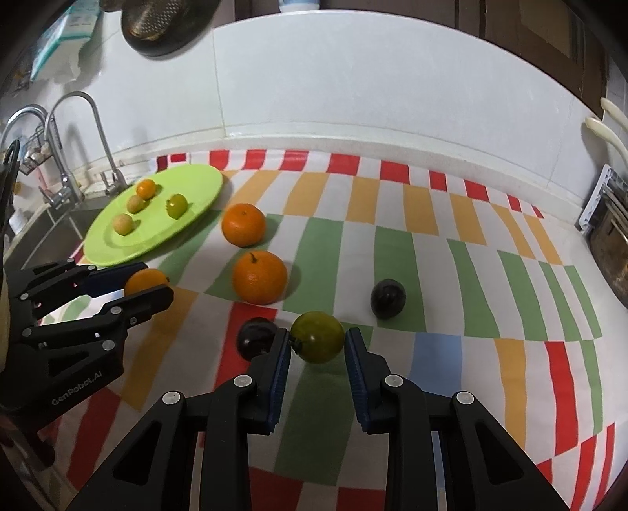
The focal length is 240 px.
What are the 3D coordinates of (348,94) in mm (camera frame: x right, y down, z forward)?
(43, -245, 272)

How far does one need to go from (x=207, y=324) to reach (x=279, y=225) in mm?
122

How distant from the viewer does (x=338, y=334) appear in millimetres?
120

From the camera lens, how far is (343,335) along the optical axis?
12.3 cm

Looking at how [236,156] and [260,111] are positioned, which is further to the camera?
[236,156]

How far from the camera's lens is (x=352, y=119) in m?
0.300

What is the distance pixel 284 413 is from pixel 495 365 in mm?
154

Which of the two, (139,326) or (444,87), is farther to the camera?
(444,87)

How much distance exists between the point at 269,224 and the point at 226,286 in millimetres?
85

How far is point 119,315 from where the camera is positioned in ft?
0.308

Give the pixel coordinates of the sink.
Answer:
[47,236]

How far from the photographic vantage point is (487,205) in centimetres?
27.9

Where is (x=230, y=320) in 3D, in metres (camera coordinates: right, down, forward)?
(-0.064, 0.036, 0.168)

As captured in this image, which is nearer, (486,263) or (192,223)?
(486,263)

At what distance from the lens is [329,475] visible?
0.323 ft

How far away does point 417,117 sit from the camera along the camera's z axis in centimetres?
27.4

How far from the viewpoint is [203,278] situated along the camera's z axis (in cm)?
19.3

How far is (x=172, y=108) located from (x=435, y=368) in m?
0.522
